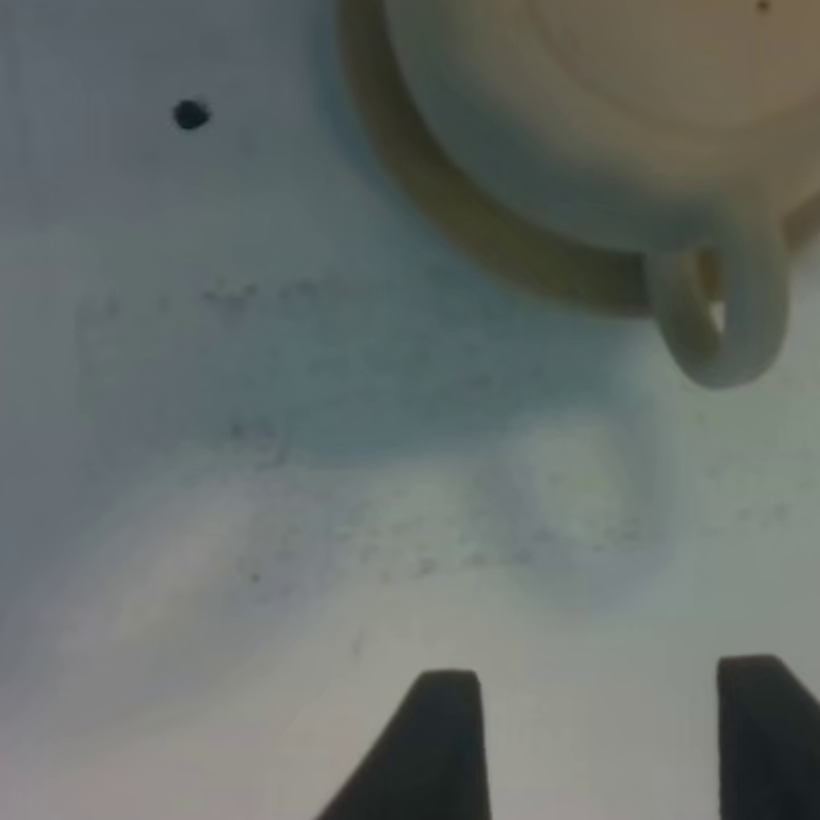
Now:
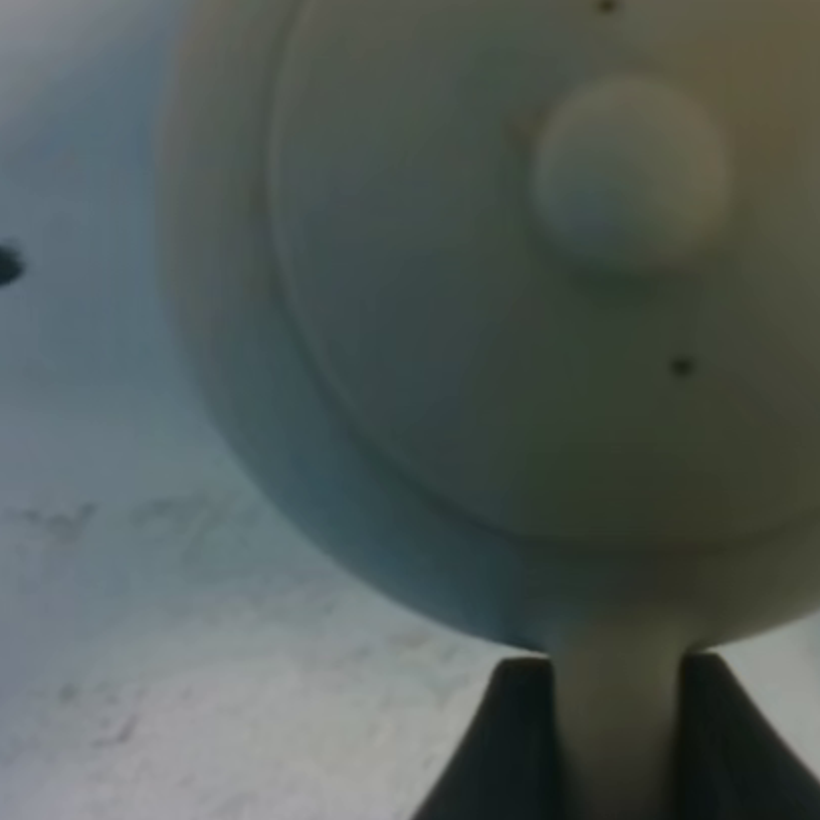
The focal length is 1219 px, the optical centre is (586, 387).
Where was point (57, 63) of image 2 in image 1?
out of view
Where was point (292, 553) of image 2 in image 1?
[404, 312]
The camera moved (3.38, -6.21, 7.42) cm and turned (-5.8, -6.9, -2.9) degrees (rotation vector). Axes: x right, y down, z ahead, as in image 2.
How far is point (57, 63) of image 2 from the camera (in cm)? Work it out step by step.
In image 1: out of view, so can't triangulate
Estimated depth ≈ 15.1 cm
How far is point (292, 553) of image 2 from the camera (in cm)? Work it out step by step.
In image 1: (404, 312)
Lens distortion: small
Without the rotation = (404, 312) rotated by (5.8, 6.9, 2.9) degrees = (558, 183)
Shift in y = 183 - 553 = -370 px
Pixels from centre = 183 - 387 = -204 px
Depth = (focal length · move down - pixels from centre · move ahead) / shift = (1219 · (-6.21) - (-204) · 7.42) / (-370) = (-7569.99 - (-1513.68)) / (-370) = -6056.31 / (-370) = 16.4 cm
